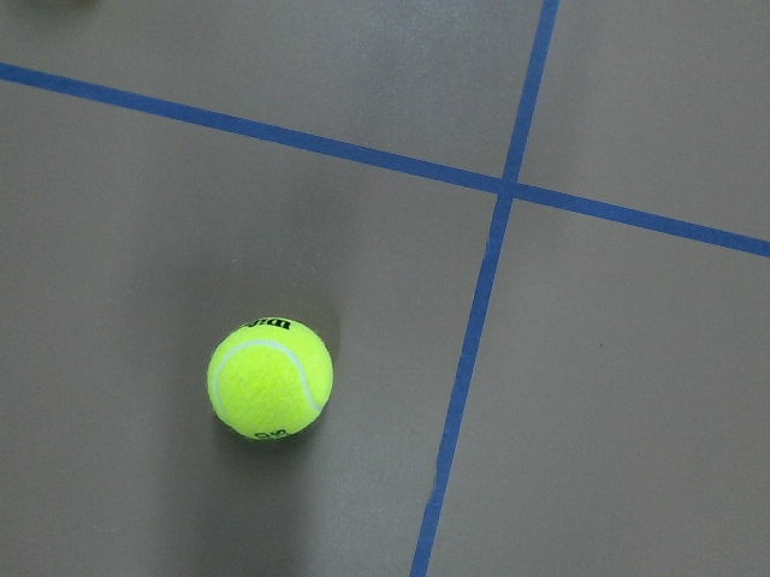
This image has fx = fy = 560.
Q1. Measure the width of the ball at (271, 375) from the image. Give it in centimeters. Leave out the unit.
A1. 6.7

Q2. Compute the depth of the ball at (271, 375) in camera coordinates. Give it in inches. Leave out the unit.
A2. 11.4

